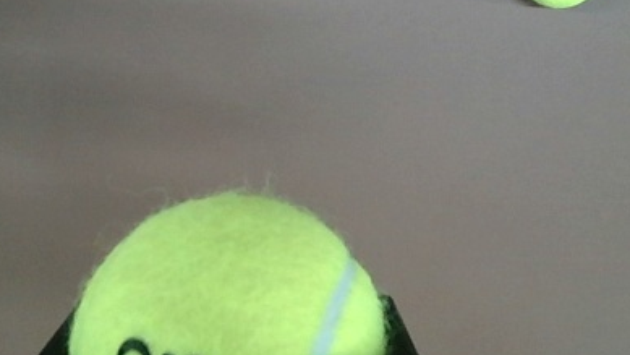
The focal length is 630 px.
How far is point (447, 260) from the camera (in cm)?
66.4
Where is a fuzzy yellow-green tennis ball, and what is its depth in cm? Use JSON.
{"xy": [229, 336], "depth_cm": 10.5}
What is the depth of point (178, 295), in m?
0.110
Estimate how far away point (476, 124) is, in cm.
62.5
